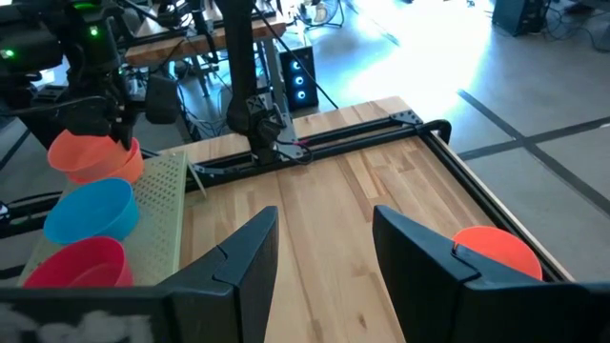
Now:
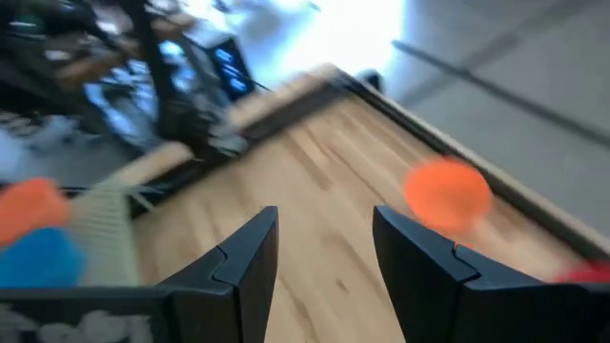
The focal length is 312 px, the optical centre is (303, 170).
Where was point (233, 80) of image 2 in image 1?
[300, 91]
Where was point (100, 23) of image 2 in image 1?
[202, 9]
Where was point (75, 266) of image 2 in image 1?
[130, 220]
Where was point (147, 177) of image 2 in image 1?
[206, 159]
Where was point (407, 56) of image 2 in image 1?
[475, 112]
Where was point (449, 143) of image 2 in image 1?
[505, 211]
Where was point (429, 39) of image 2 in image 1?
[502, 101]
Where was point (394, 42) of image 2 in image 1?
[462, 92]
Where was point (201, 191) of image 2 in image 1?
[249, 186]
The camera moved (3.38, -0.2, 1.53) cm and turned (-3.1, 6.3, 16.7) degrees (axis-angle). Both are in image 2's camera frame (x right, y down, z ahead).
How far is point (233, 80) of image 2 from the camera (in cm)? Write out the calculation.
Same point in image 1: (300, 91)
Lens distortion: small
Without the rotation = (300, 91) rotated by (3.1, -6.3, -16.7) degrees = (240, 81)
Parallax in x = 240 - 233 = 7 px, too small to triangulate
Depth ≈ 225.0 cm
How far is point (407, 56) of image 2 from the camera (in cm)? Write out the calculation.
Same point in image 1: (475, 112)
Lens distortion: small
Without the rotation = (475, 112) rotated by (3.1, -6.3, -16.7) degrees = (410, 57)
Parallax in x = 410 - 407 = 3 px, too small to triangulate
Depth ≈ 224.4 cm
